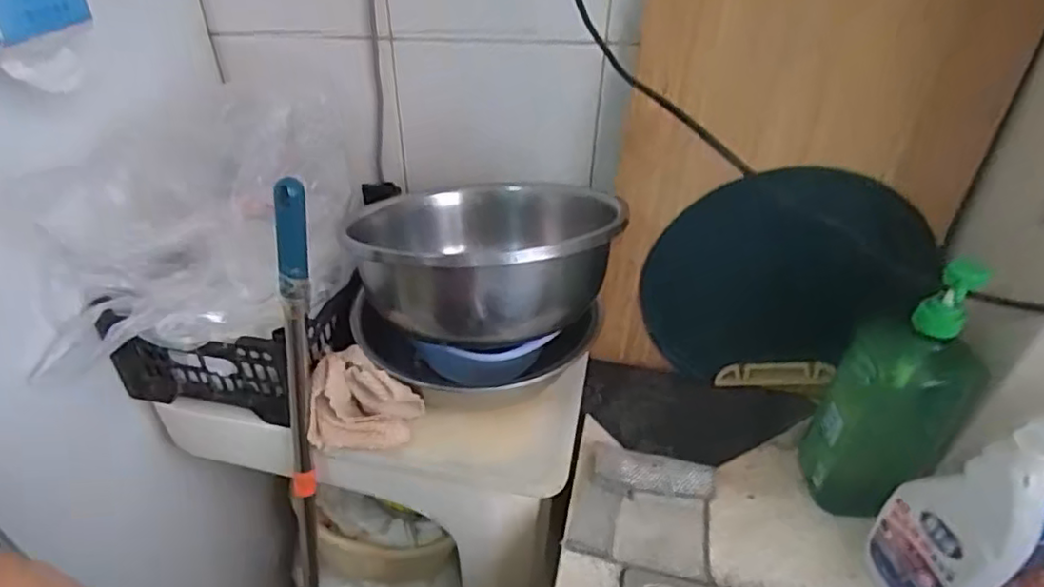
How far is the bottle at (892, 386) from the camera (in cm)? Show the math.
Edges: (979, 263), (829, 513)
True span ~ 27.4 cm
Span in pixels = sqrt((979 - 829)**2 + (513 - 263)**2) = 292 px
Focal length ~ 640 px
Depth = focal length * true span / span in pixels = 640 * 27.4 / 292 = 60.1 cm
